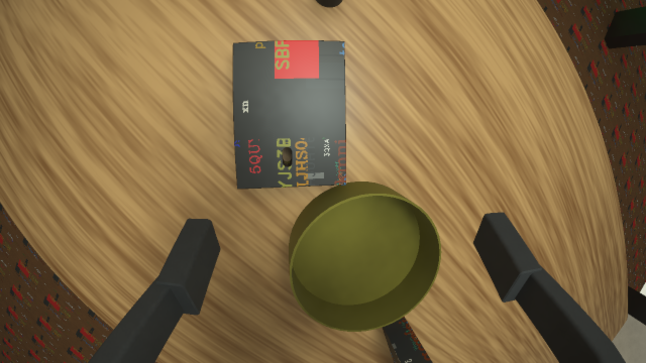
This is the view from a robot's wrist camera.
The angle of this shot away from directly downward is 14 deg.
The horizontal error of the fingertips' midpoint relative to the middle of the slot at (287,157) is 1.1 inches.
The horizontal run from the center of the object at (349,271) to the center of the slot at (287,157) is 3.5 inches.
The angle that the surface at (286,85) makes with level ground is 0 deg.
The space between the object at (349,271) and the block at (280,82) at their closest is 0.2 inches.
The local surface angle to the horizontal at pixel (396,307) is 90 deg.
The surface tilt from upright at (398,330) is 0 deg.
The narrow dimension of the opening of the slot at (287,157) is 0.2 inches.
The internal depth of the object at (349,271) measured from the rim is 1.3 inches.
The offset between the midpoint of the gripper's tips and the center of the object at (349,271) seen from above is 2.4 inches.
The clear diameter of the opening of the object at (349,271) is 3.9 inches.
